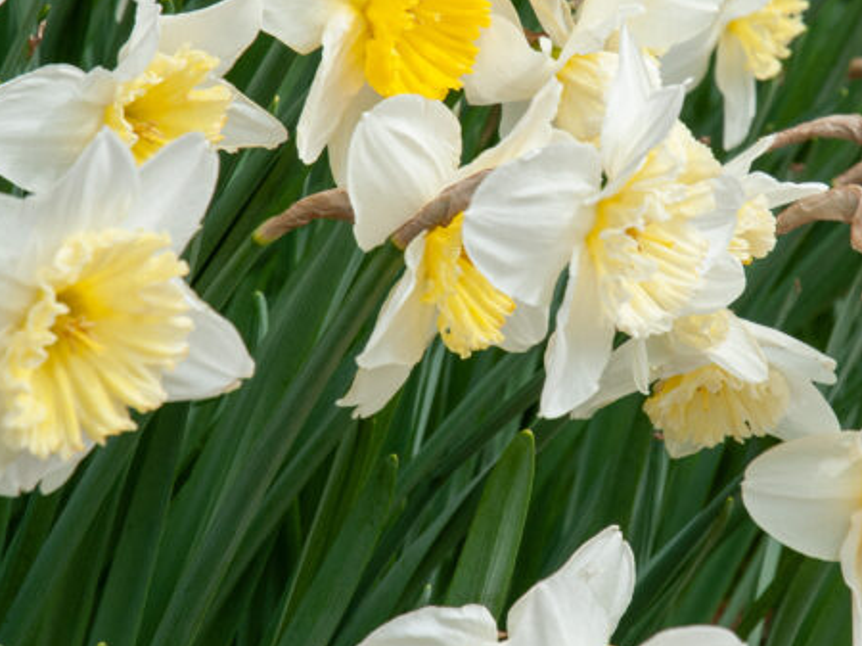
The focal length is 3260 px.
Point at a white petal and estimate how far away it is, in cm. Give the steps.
Position in the image: (399, 163)
Edges: (357, 242), (431, 100)
Span in pixels = √((431 - 357)² + (242 - 100)²) = 160 px
Actual span ≈ 4.3 cm
Distance = focal length × actual span / span in pixels = 3260 × 4.3 / 160 = 87.6 cm
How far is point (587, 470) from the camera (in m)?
1.09
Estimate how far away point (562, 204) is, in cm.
86.7
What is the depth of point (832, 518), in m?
0.97
